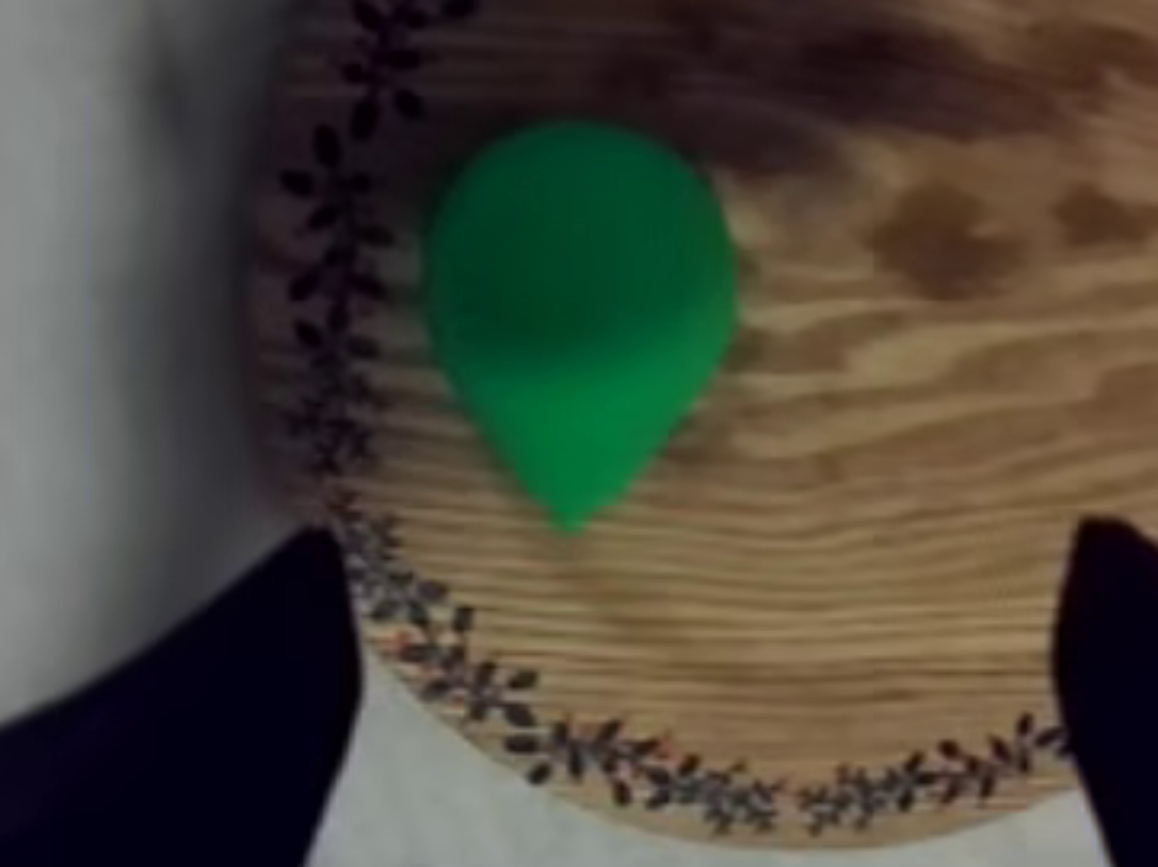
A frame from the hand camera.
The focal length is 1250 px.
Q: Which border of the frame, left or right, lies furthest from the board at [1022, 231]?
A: Left.
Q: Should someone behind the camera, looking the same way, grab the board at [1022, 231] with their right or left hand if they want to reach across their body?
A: Left.
